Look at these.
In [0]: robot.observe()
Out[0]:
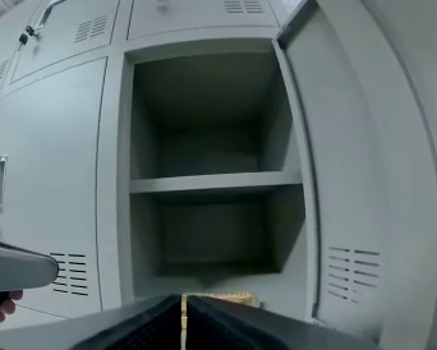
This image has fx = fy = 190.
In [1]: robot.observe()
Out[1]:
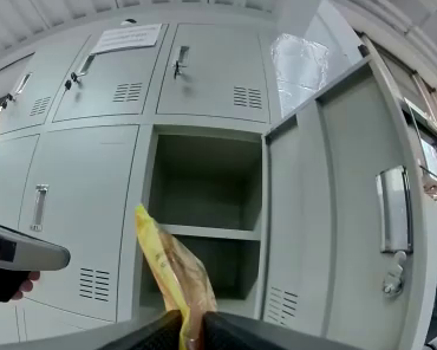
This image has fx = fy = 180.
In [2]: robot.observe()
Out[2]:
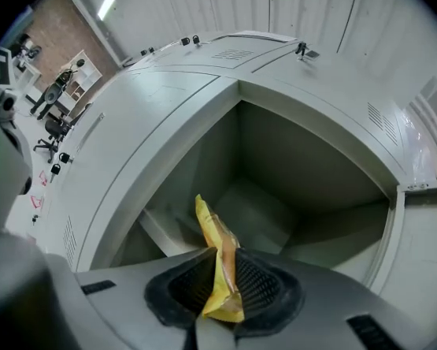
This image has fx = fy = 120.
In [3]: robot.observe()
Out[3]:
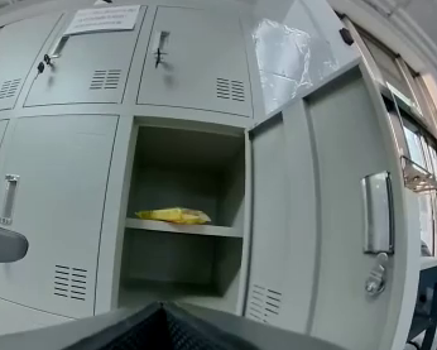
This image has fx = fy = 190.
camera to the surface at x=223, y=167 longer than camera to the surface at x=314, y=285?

Yes

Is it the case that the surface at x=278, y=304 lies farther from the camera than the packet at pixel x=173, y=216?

No

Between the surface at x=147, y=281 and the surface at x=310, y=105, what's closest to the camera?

surface at x=310, y=105

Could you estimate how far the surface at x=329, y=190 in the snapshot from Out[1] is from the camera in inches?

9

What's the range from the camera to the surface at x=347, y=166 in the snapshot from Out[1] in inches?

9

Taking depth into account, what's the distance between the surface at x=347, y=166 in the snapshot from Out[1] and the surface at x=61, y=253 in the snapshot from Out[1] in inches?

14

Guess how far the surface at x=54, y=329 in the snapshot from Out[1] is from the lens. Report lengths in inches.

8

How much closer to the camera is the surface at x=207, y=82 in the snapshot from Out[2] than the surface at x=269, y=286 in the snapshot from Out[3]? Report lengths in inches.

6

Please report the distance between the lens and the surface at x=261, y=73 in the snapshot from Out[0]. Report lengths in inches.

15

